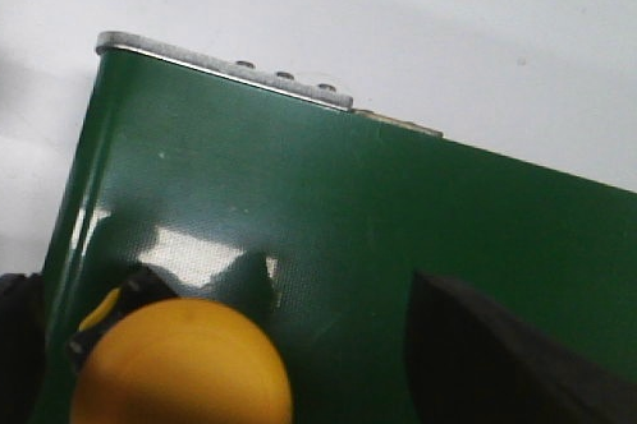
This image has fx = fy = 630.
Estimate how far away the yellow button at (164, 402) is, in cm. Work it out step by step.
True span ≈ 3.9 cm
Edge pixels: (73, 402), (290, 402)
Span in pixels = 290 − 73 = 217 px
Distance from the camera = focal length × true span ÷ span in pixels = 630 × 3.9 ÷ 217 = 11.3 cm
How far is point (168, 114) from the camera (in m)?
0.188
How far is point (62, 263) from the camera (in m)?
0.181
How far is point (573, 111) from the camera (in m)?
0.293
